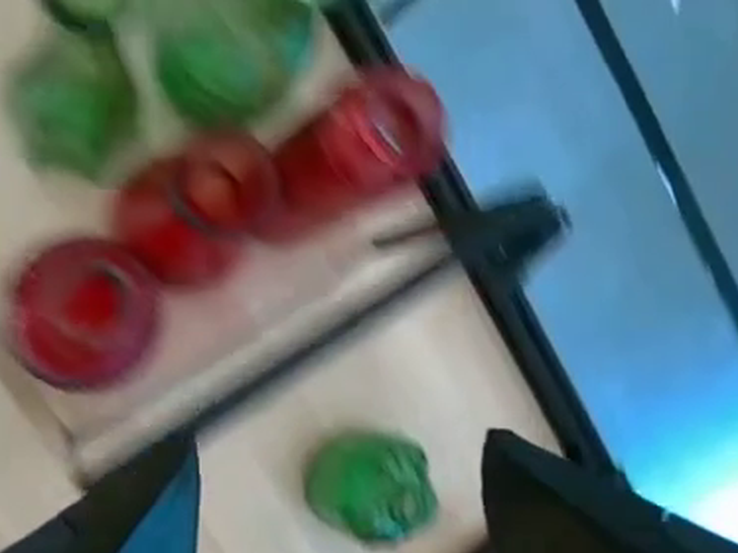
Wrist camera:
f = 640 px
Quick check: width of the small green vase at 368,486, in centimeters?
Approx. 8.0 centimeters.
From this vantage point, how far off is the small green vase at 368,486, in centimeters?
Approx. 36.6 centimeters.
